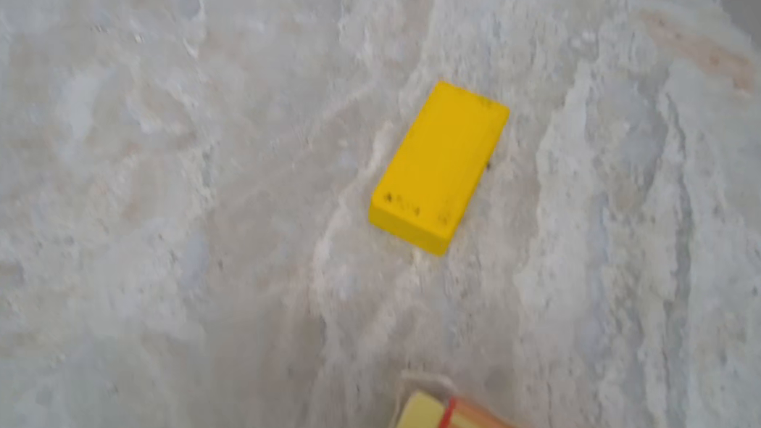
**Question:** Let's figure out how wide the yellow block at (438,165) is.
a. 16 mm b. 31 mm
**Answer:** b. 31 mm

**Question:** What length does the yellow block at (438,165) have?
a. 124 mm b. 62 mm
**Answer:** b. 62 mm

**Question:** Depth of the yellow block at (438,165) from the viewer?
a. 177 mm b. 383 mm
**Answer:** a. 177 mm

